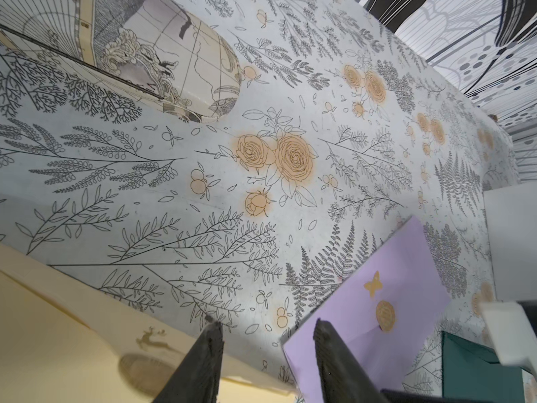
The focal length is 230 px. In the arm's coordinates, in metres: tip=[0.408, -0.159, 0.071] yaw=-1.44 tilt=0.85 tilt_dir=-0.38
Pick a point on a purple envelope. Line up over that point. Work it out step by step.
Purple envelope: pixel (383, 351)
Going straight down, the gripper lands at: (219, 308)
Error right in the image ~ 0.159 m
Error up in the image ~ -0.048 m
Image right, in the arm's axes = (cos(yaw), sin(yaw)) = (cos(-1.44), sin(-1.44)) = (0.130, -0.991)
Image up, in the arm's axes = (-sin(yaw), cos(yaw)) = (0.991, 0.130)
Move = error right * image right + error up * image up = 0.159 * (0.130, -0.991) + (-0.048) * (0.991, 0.130) = (-0.027, -0.164) m
Goal = tip + move = (0.408, -0.159) + (-0.027, -0.164) = (0.381, -0.323) m
Length of the move = sqrt((-0.027)**2 + (-0.164)**2) = 0.166 m
Lined up already (within 0.02 m)? 0.166 >= 0.02, so no
